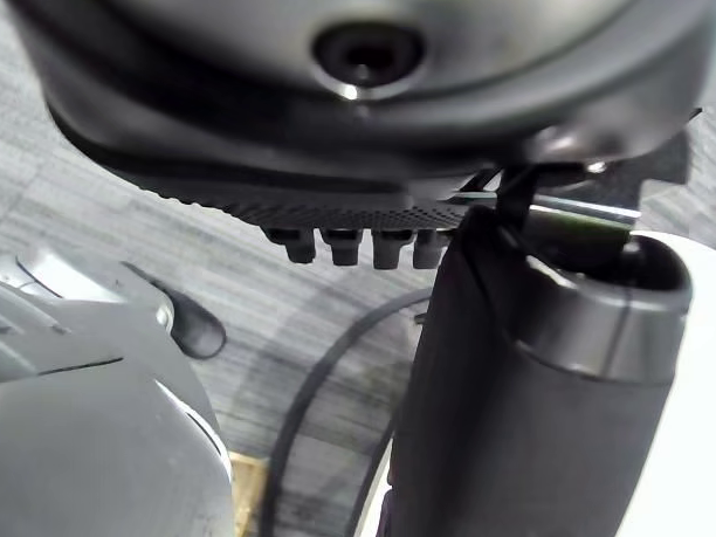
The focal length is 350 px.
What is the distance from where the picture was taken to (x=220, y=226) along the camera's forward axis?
23.86 inches

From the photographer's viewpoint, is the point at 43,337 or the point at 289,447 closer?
the point at 43,337

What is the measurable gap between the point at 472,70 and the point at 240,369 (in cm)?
61.4

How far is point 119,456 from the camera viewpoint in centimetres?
11.0

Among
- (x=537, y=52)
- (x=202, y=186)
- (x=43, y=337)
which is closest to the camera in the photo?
(x=537, y=52)

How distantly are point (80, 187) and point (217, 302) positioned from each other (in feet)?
0.86

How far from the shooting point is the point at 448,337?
0.203 feet

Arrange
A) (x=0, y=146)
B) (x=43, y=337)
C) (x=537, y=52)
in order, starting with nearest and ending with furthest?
(x=537, y=52) < (x=43, y=337) < (x=0, y=146)

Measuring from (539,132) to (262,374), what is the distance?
0.62 metres

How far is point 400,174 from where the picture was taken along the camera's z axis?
62 mm

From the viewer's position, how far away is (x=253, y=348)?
599 mm

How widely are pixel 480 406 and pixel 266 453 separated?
2.084 feet

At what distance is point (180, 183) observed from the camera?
6.9 centimetres

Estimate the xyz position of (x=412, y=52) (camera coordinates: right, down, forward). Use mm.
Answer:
(7, -28, 48)

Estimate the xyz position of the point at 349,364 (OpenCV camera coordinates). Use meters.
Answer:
(-0.017, 0.182, 0.649)

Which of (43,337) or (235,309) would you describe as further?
(235,309)

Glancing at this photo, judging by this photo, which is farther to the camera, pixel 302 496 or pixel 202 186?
pixel 302 496

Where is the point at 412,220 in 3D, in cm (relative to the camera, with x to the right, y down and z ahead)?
(1.3, -1.2, 8.6)

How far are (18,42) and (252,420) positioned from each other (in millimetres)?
697

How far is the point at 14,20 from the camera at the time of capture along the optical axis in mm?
46

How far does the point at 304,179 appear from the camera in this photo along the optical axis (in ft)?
0.21

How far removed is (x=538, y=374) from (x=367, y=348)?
0.64 metres

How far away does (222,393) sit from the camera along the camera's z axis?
575 mm
